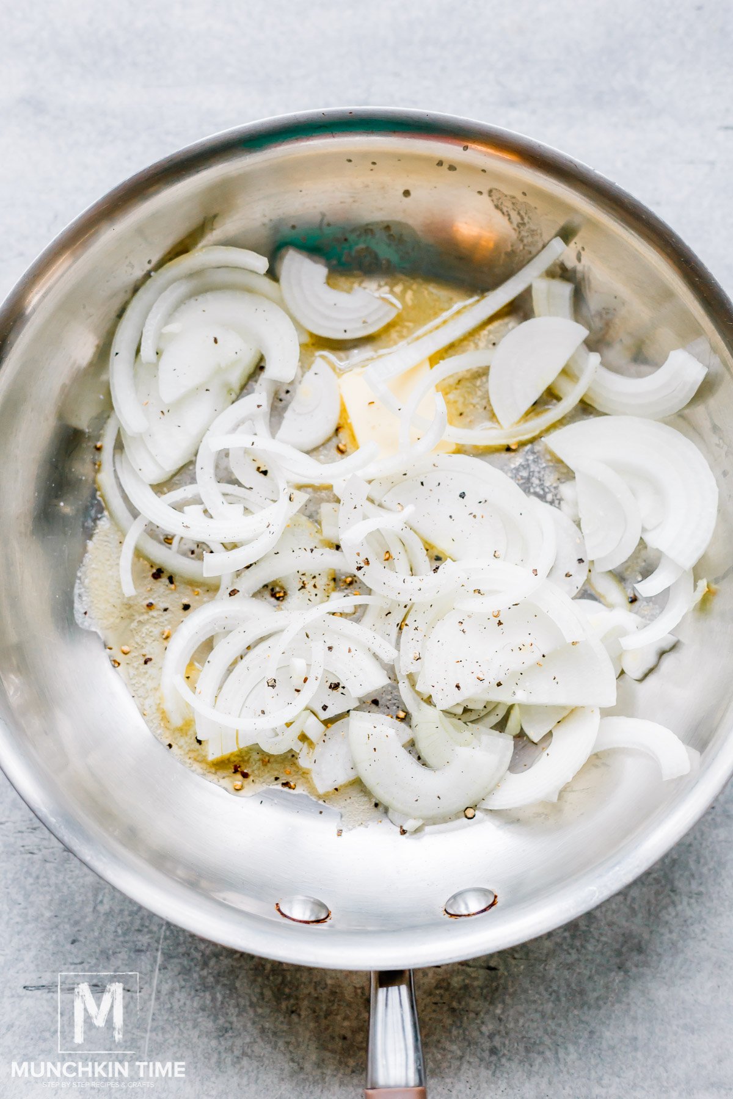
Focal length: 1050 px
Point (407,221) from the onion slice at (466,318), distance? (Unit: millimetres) 39mm
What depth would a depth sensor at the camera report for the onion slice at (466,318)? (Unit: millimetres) 365mm
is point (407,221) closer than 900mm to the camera yes
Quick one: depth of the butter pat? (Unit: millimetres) 357mm
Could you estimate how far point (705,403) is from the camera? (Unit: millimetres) 343mm
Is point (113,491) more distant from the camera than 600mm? no
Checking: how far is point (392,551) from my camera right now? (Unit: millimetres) 352mm
